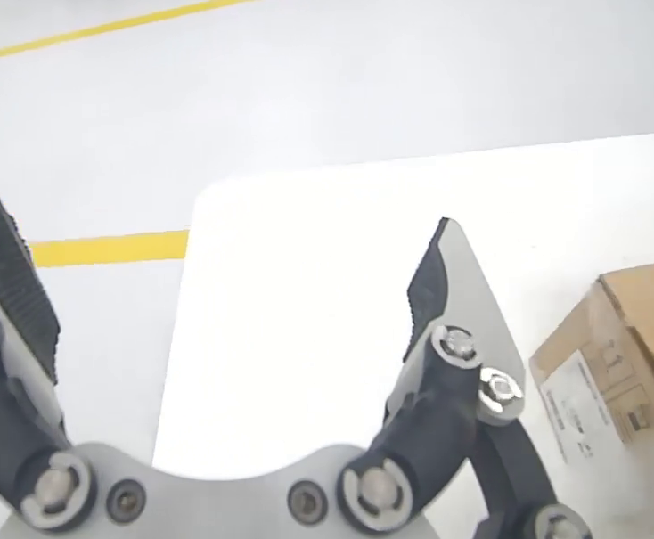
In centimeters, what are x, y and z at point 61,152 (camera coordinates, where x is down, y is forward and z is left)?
(-45.3, 148.0, 104.7)

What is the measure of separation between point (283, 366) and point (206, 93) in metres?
1.442

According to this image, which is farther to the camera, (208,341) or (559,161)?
(559,161)

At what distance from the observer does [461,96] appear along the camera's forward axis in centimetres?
146.3

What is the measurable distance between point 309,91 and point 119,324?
1049 millimetres

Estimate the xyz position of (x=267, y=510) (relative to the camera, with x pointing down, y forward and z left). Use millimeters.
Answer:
(33, 63, 8)

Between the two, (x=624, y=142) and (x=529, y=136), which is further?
(x=529, y=136)

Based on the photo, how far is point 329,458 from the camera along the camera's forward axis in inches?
2.74

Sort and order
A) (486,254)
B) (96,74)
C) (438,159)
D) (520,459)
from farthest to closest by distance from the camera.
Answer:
(96,74)
(438,159)
(486,254)
(520,459)

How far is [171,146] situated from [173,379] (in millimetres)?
1214

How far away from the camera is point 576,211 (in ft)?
1.710

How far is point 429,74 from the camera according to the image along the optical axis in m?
1.525

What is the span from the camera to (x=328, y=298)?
0.487 metres

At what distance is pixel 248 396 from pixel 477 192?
347 mm

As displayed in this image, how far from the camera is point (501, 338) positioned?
0.099 m

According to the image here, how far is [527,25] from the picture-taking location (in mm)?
1608

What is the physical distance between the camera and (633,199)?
524 mm

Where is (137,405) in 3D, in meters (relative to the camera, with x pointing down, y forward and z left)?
(0.348, 1.043, 0.466)

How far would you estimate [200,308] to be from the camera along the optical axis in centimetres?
48.7

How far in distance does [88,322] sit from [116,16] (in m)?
1.774

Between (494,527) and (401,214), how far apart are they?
46.2cm

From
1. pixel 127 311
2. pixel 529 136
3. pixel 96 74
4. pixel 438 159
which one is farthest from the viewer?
pixel 96 74

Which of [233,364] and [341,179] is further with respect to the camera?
[341,179]
